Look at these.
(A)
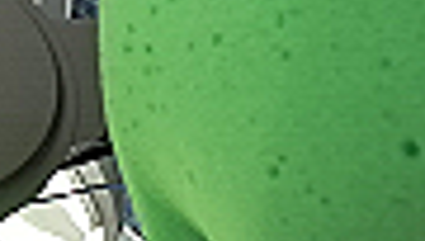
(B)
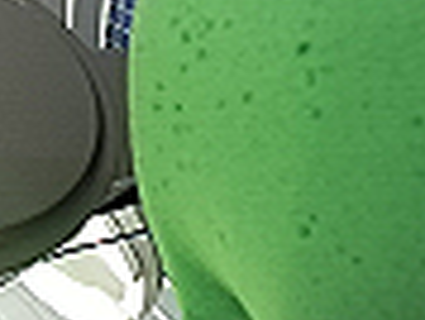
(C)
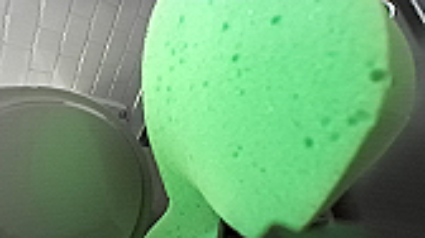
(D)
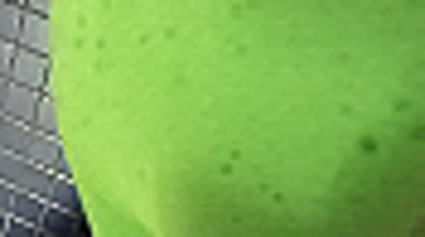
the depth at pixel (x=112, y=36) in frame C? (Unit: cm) About 89.8 centimeters.
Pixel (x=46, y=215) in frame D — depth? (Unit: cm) I'd say 62.2 centimeters.
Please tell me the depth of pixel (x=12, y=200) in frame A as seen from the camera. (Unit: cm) Roughly 17.7 centimeters.
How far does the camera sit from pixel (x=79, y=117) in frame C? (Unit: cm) Pixel (x=79, y=117) in frame C sits about 14.6 centimeters away.
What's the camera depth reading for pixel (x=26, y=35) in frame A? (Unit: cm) The depth is 19.1 centimeters.
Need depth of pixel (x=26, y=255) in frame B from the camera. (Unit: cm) I'd say 16.0 centimeters.
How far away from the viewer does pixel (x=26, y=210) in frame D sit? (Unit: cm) 62.3 centimeters from the camera.
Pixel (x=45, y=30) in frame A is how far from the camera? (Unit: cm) Looks like 20.3 centimeters.
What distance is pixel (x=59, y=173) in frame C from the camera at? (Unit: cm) 13.4 centimeters from the camera.
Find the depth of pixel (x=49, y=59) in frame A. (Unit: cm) Its depth is about 19.5 centimeters.
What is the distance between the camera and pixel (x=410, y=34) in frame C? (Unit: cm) It's 34.8 centimeters away.
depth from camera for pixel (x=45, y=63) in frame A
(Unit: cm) The camera is 19.2 centimeters from pixel (x=45, y=63) in frame A.
